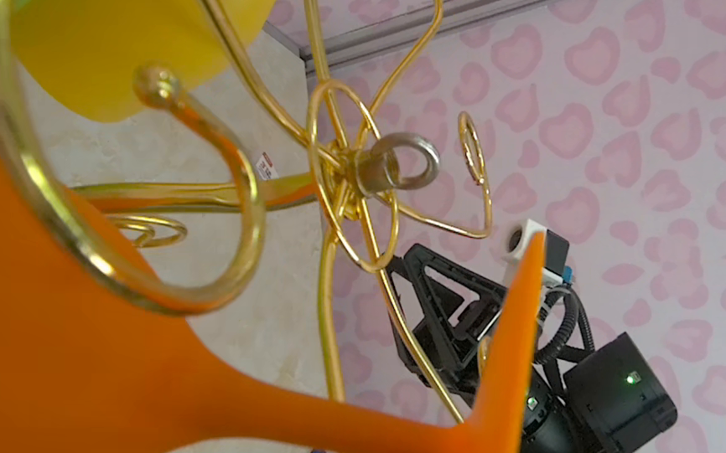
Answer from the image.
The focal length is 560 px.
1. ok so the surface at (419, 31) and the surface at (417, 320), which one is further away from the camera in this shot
The surface at (419, 31).
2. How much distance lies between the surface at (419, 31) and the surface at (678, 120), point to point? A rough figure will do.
38 centimetres.
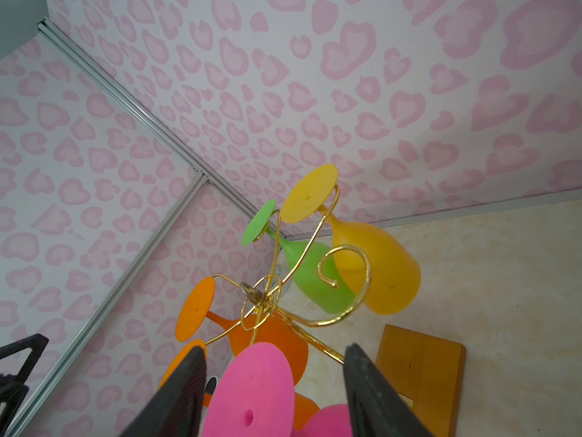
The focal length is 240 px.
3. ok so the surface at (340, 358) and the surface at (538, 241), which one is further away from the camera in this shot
The surface at (538, 241).
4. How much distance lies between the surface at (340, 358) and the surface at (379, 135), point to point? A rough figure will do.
39 centimetres.
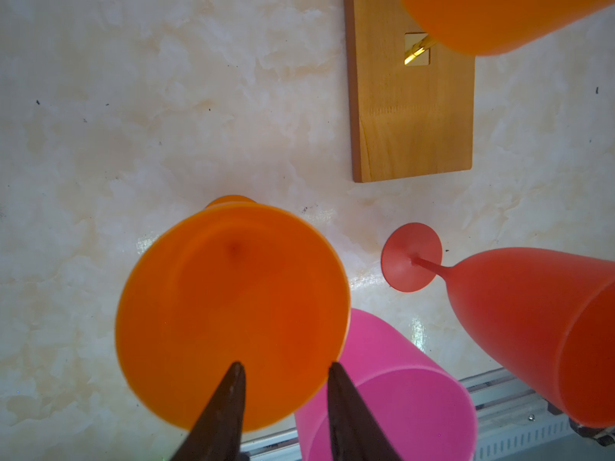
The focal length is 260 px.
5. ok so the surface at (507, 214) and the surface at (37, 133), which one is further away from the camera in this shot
The surface at (507, 214).
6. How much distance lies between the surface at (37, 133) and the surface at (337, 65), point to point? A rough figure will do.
27 centimetres.
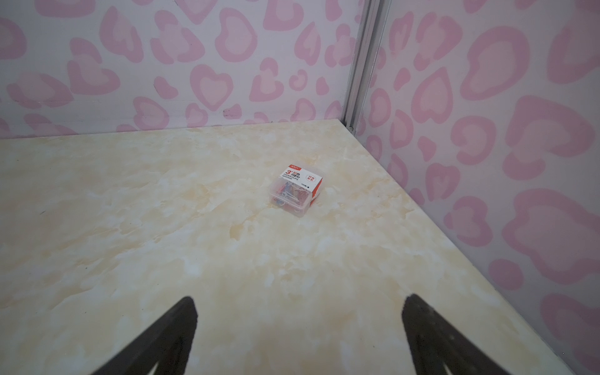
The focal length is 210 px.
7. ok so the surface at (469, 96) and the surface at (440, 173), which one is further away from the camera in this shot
The surface at (440, 173).
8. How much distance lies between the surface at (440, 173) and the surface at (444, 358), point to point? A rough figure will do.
31 centimetres.
